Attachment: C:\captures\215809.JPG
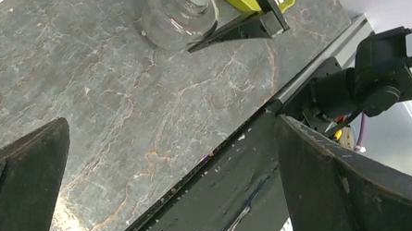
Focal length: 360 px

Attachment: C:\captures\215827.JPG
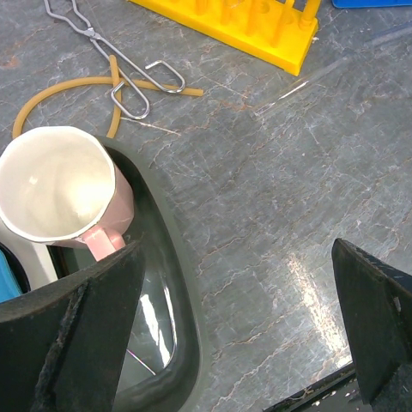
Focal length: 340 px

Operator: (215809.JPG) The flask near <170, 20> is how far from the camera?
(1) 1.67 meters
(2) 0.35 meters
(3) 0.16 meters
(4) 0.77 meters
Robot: (2) 0.35 meters
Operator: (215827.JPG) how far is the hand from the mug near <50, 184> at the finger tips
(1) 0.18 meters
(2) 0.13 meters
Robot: (1) 0.18 meters
